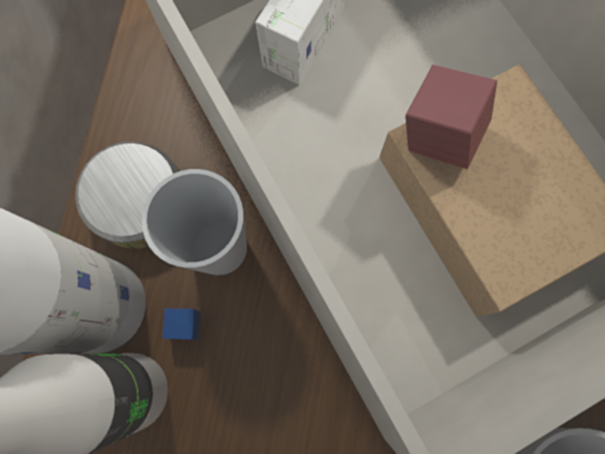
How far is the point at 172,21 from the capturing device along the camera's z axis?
29.5cm

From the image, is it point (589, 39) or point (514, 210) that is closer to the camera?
point (514, 210)

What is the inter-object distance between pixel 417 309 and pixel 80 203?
28.2 cm

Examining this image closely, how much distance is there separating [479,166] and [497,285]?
8.9cm

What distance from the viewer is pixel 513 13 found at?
1.566ft

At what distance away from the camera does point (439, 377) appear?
0.408m

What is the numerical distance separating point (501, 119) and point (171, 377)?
1.074ft

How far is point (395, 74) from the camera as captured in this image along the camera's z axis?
18.49 inches

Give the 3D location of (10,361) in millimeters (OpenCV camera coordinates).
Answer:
(-520, 240, 925)

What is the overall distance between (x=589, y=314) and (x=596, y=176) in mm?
103

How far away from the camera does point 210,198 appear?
38.5cm

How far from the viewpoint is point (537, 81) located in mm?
466

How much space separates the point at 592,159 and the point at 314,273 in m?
0.319

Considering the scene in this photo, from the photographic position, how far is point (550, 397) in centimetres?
26.0

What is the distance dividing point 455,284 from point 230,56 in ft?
0.931

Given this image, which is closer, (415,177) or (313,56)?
(415,177)

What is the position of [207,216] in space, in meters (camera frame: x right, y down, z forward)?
(-0.077, -0.009, 0.419)

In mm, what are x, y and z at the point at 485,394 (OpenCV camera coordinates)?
(117, 108, 333)

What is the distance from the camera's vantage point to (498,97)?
0.402 meters

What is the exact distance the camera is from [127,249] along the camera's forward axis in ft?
1.439
